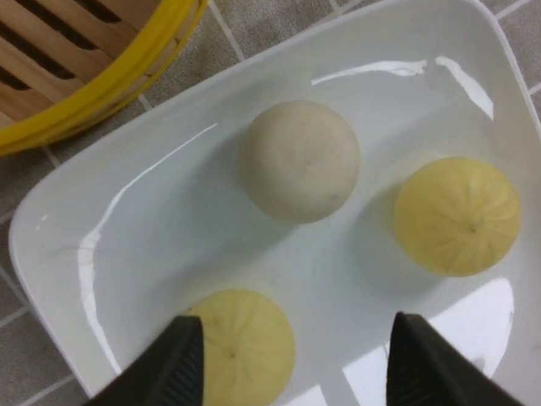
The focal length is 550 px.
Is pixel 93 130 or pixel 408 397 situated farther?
pixel 93 130

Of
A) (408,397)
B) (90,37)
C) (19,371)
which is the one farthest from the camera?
(19,371)

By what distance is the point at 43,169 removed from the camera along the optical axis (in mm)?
248

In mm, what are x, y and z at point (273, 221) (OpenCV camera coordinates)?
(2, 9, 263)

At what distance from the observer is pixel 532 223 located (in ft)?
0.916

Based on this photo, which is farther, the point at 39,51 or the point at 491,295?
the point at 491,295

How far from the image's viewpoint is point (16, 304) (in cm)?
25.6

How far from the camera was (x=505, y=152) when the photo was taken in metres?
0.269

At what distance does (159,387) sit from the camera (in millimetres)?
85

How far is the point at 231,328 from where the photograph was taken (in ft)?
0.769

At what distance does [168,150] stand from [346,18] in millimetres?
95

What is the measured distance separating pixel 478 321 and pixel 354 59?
15.0 centimetres

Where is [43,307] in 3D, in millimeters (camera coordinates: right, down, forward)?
(-98, 45, 240)

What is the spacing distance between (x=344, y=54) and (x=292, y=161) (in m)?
0.061

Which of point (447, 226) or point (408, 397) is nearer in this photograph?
point (408, 397)

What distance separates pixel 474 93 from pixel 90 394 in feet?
0.741

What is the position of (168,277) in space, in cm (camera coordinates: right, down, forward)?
(-4.8, 3.5, 25.9)

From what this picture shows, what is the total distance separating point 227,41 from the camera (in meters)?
0.250

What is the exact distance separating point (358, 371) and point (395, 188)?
0.095m

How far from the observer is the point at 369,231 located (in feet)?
0.888

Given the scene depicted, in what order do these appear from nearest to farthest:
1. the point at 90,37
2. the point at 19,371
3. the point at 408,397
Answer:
1. the point at 408,397
2. the point at 90,37
3. the point at 19,371

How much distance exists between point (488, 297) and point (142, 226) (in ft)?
0.584

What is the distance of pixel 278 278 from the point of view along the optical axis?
10.54 inches
